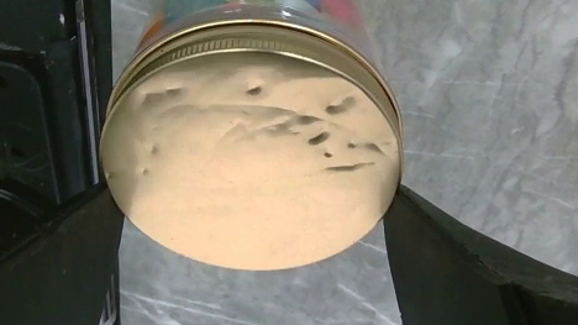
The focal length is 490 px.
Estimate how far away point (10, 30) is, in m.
0.18
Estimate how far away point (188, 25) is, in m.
0.12
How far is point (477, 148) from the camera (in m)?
0.23
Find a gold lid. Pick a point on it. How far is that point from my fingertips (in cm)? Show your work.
Where the fingertips would meet: at (251, 193), depth ≈ 14.9 cm
Gold lid: at (252, 141), depth ≈ 12.3 cm
Ahead = object depth − fingertip depth = 12.3 − 14.9 = -2.6 cm
Right of the fingertips ≈ 0.1 cm
Down from the fingertips ≈ -1.6 cm
Straight-line distance = √(ahead² + right² + down²) = √((-2.6)² + 0.1² + (-1.6)²) = 3.1 cm
